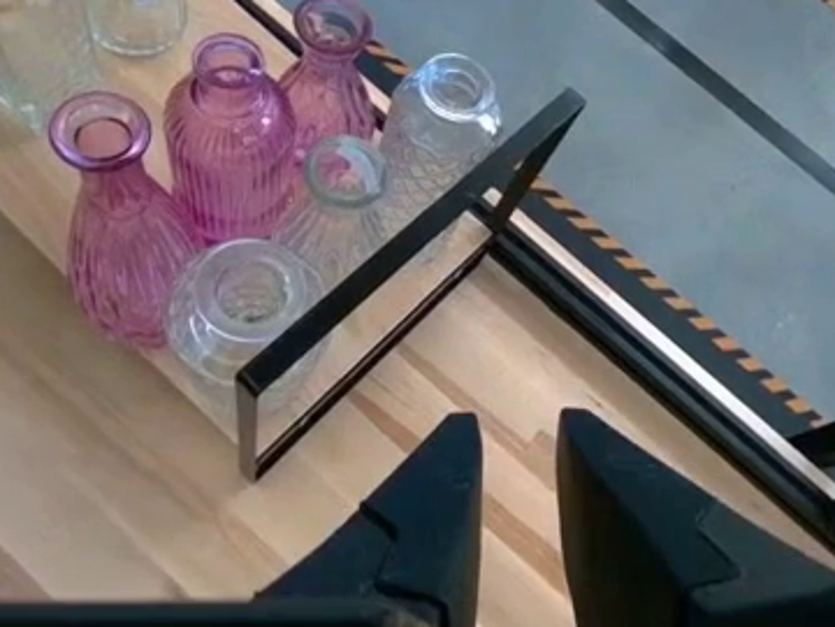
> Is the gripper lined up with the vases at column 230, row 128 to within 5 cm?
no
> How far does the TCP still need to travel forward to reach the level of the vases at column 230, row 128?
24.6 cm
